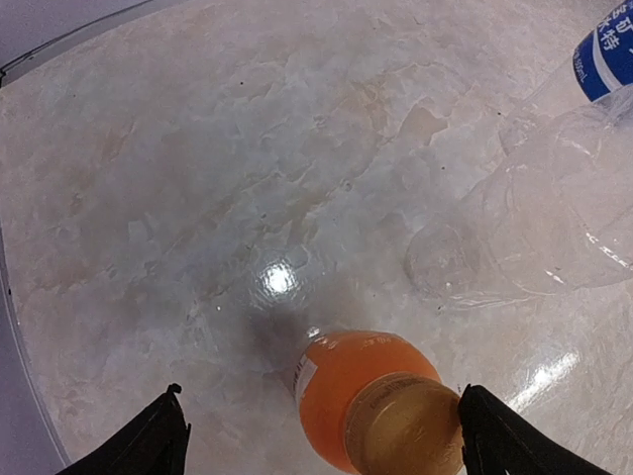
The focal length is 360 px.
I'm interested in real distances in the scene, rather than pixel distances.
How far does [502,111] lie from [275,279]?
0.755 ft

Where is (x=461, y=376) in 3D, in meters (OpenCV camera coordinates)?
(0.097, 0.093, 0.213)

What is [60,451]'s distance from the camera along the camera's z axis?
174mm

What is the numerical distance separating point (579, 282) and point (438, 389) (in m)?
0.063

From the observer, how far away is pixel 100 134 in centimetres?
22.1

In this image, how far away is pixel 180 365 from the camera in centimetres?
19.8

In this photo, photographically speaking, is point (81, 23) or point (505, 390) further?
point (81, 23)

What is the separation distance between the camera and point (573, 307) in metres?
0.233

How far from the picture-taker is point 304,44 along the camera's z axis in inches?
9.98

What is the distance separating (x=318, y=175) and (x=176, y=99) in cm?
11.9

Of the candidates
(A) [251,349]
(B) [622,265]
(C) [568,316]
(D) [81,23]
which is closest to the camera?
(B) [622,265]

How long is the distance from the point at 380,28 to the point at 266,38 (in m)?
0.098

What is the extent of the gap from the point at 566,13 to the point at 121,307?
0.576 meters

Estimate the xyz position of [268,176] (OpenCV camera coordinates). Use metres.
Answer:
(-0.031, -0.039, 0.228)

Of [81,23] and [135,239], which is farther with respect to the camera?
[81,23]

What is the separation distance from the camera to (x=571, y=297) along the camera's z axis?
23.4 cm

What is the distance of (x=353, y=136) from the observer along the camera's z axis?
0.787 feet

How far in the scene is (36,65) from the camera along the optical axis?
22.9cm

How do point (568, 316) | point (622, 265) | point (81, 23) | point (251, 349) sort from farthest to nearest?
point (81, 23), point (568, 316), point (251, 349), point (622, 265)

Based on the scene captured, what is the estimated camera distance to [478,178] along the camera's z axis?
245 mm

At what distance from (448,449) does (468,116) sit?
0.244m

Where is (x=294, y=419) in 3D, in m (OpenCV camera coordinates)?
(-0.014, 0.111, 0.198)
